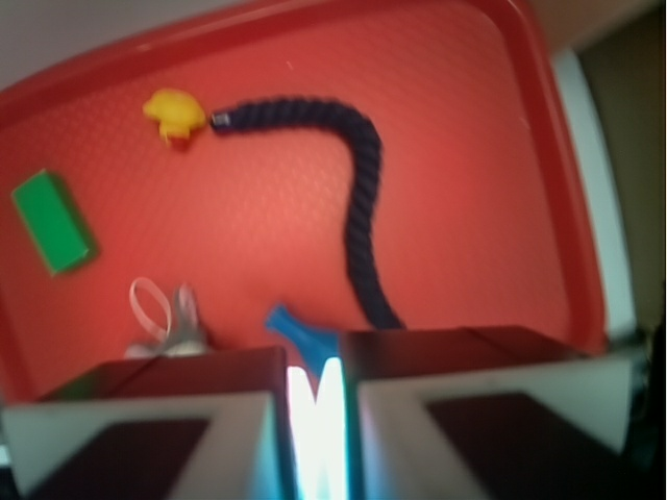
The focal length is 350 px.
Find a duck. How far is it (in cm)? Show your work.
Location: (174, 111)
Edges: (158, 125), (194, 99)
Apparent size = sqrt((194 - 158)^2 + (125 - 99)^2) = 44 px
True size ≈ 2.6 cm
Depth = focal length * true size / apparent size = 350 * 2.6 / 44 = 20.7 cm
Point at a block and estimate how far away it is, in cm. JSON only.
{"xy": [50, 223], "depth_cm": 20.6}
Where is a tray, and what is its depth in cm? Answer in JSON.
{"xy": [490, 188], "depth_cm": 22.2}
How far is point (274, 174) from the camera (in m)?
0.217
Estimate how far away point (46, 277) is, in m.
0.217
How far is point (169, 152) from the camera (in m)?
0.214
